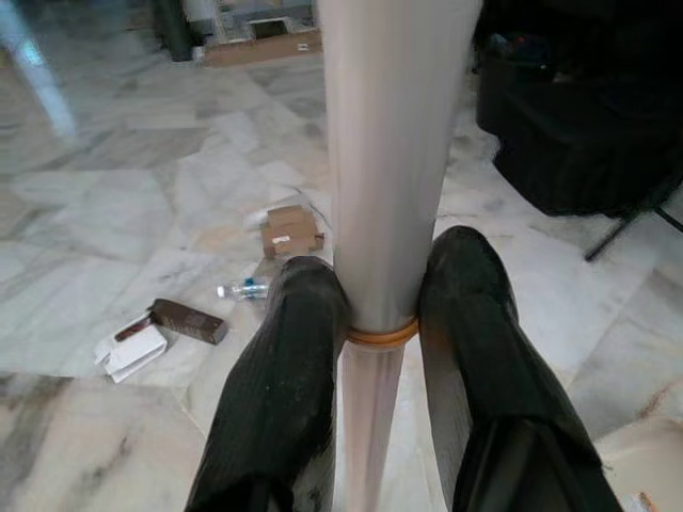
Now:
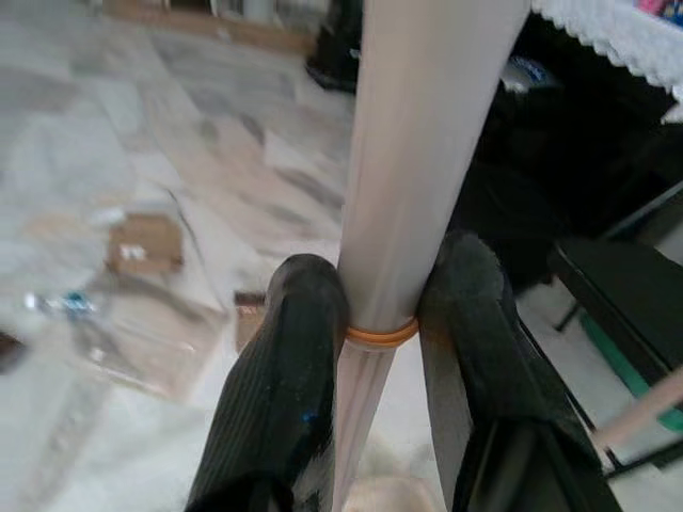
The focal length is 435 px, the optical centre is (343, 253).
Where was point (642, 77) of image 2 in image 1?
out of view
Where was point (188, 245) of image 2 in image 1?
[322, 226]
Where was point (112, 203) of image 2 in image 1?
[255, 207]
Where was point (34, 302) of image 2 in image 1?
[223, 291]
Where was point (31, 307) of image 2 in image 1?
[222, 295]
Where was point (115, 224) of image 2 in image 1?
[262, 222]
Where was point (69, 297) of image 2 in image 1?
[246, 282]
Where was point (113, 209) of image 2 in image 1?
[258, 212]
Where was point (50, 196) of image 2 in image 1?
[210, 214]
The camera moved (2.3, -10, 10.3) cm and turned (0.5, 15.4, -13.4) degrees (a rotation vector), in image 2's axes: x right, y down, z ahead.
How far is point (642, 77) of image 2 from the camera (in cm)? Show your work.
Same point in image 1: out of view, so can't triangulate
Depth by eye ≈ 111.8 cm
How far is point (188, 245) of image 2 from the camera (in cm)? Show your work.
Same point in image 1: (322, 226)
Lens distortion: small
Without the rotation = (322, 226) rotated by (-0.5, -15.4, 13.4) degrees = (208, 210)
Parallax in y = 210 - 245 = -35 px
Pixels from centre = 210 - 253 = -43 px
Depth = (focal length * move down - pixels from centre * move ahead) / parallax = (435 * (-10) - (-43) * 10.3) / (-35) = (-4350 - (-442.9)) / (-35) = -3907.1 / (-35) = 111.6 cm
